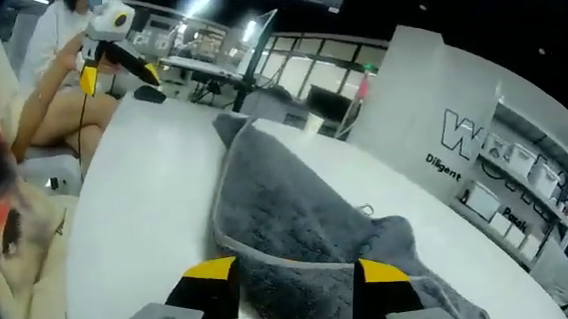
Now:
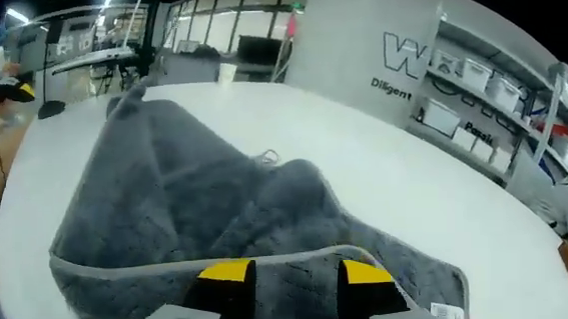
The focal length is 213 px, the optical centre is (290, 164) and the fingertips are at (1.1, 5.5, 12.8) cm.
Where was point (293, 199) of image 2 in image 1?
[395, 243]
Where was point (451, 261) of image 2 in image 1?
[478, 307]
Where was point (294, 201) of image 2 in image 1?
[395, 244]
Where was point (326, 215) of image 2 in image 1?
[408, 258]
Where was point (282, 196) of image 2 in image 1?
[390, 238]
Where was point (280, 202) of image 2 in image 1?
[388, 242]
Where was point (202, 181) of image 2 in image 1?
[326, 214]
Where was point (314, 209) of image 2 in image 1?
[402, 253]
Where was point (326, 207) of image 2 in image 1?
[409, 253]
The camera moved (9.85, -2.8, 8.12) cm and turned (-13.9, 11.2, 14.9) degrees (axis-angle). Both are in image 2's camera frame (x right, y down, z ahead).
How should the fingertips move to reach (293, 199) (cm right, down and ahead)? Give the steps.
In image 1: (395, 243)
Lens distortion: too large to triangulate
Depth by eye ≈ 20.2 cm
Right of the camera = (x - centre x) × depth / focal length = (293 - 290) × 20.2 / 213 = 0.3 cm
Down from the camera = (y - centre y) × depth / focal length = (199 - 164) × 20.2 / 213 = 3.3 cm
From the fingertips = (right, down, depth) - fingertips = (0.3, 3.3, 20.2) - (1.1, 5.5, 12.8) = (-0.8, -2.2, 7.4) cm
Would the fingertips close on that exact spot? no
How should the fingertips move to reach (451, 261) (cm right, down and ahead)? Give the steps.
In image 1: (478, 307)
Lens distortion: too large to triangulate
Depth by eye ≈ 19.3 cm
Right of the camera ≈ 20.7 cm
Down from the camera ≈ 12.4 cm
From the fingertips = (right, down, depth) - fingertips = (20.7, 12.4, 19.3) - (1.1, 5.5, 12.8) = (19.6, 6.9, 6.5) cm
Would the fingertips close on that exact spot? no
